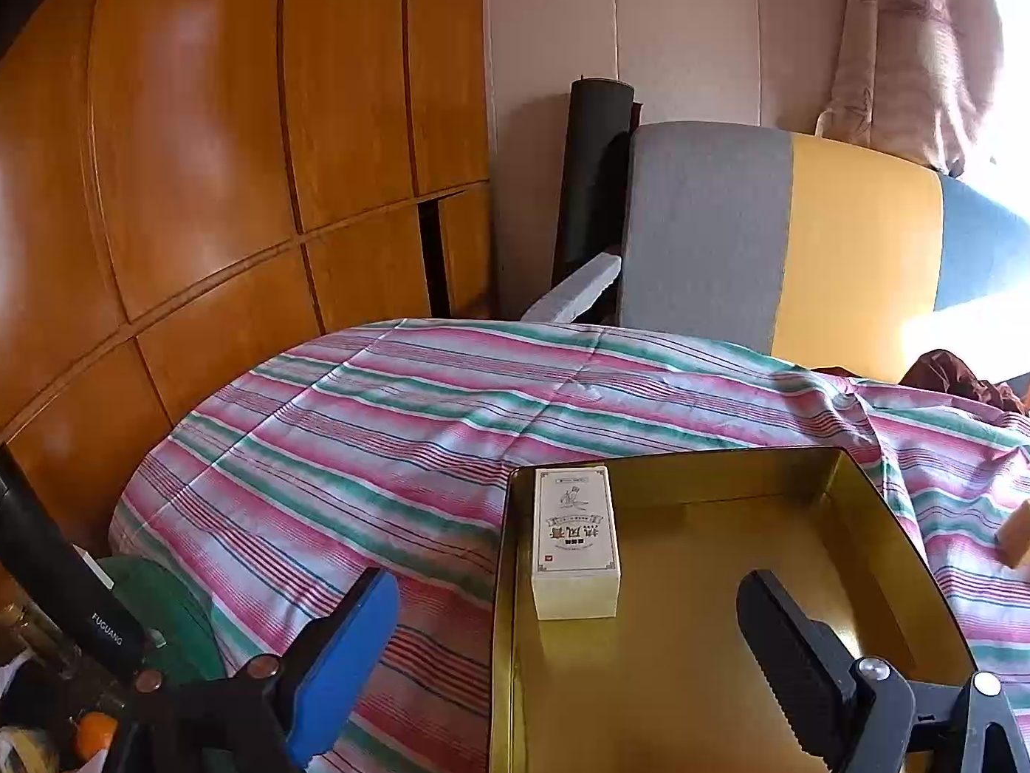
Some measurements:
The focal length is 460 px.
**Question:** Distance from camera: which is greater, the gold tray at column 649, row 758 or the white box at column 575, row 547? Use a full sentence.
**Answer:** Between the white box at column 575, row 547 and the gold tray at column 649, row 758, the one that lies farther from the camera is the white box.

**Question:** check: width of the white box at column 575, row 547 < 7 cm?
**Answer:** Yes.

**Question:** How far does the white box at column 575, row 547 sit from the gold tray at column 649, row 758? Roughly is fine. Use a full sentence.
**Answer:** Measured point to point, the gold tray at column 649, row 758 and the white box at column 575, row 547 are 13 cm apart.

